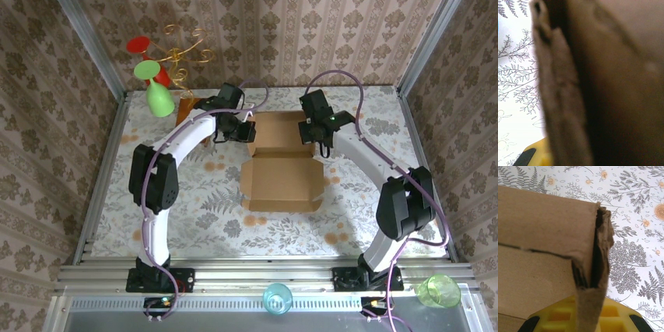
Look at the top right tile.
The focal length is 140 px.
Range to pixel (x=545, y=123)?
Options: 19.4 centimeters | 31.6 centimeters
19.4 centimeters

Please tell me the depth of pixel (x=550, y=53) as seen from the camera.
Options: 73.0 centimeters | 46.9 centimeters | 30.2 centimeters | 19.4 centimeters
19.4 centimeters

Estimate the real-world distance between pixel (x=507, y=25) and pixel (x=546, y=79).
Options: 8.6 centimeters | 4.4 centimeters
8.6 centimeters

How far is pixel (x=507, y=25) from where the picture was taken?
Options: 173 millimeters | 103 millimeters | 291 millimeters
173 millimeters

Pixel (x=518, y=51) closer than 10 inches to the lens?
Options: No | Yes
Yes

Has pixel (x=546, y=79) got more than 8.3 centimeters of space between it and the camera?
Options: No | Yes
Yes

